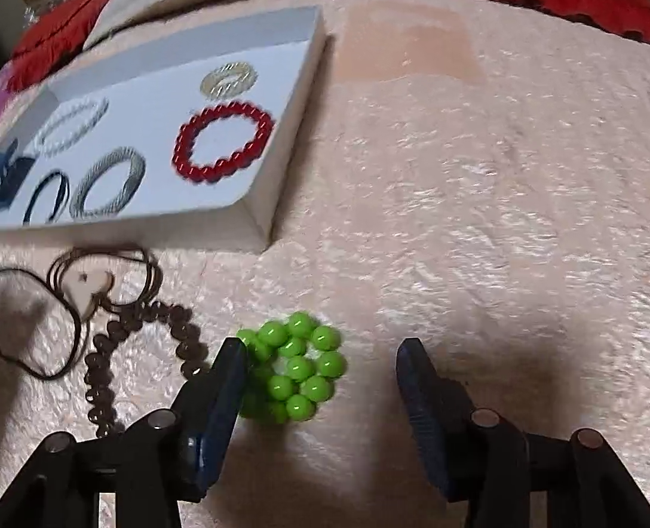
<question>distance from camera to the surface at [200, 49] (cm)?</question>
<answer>It's 27.4cm away.</answer>
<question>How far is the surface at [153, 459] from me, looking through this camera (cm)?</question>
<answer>6.3cm.</answer>
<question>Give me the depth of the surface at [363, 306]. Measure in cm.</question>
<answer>Depth: 13.9cm.</answer>
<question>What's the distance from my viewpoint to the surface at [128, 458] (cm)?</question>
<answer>Roughly 6.2cm.</answer>
